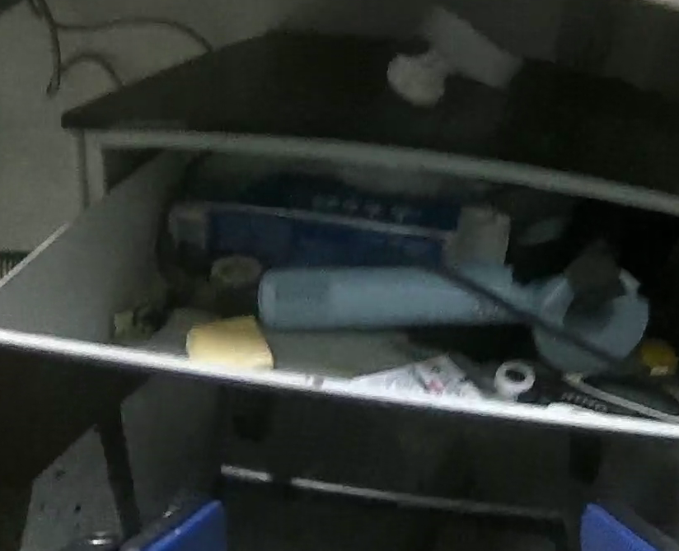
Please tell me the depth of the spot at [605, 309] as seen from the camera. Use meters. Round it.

0.38

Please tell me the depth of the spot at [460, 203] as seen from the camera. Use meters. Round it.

0.41

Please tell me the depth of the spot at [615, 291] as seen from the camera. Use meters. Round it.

0.37

